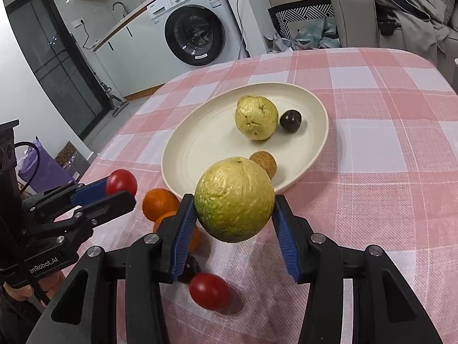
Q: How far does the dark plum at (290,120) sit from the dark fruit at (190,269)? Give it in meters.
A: 0.171 m
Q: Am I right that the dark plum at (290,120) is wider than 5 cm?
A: No
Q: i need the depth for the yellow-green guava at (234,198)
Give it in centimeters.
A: 9.6 cm
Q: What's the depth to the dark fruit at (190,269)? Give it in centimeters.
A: 13.0 cm
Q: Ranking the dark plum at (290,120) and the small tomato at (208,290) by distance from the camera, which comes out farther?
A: The dark plum
